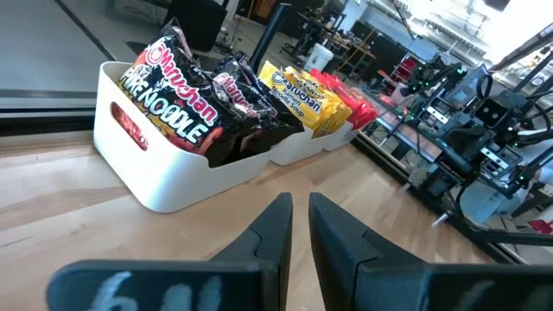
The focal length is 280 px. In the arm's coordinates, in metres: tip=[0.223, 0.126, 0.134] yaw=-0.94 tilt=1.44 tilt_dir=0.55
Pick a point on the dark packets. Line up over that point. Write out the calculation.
Dark packets: at (173, 103)
Spot straight below the gripper: below the image
Gap right in the image ≈ -0.085 m
Gap up in the image ≈ 0.143 m
Image right, in the arm's axes = (cos(yaw), sin(yaw)) = (cos(-0.94), sin(-0.94)) = (0.590, -0.808)
Image up, in the arm's axes = (-sin(yaw), cos(yaw)) = (0.808, 0.590)
Move = gap right × image right + gap up × image up = -0.085 × (0.590, -0.808) + 0.143 × (0.808, 0.590) = (0.065, 0.153) m
New position = tip + move = (0.223, 0.126) + (0.065, 0.153) = (0.288, 0.279) m
Distance to move = √(0.065² + 0.153²) = 0.166 m
Lined up to begin with (within 0.02 m)? 0.166 ≥ 0.02, so no
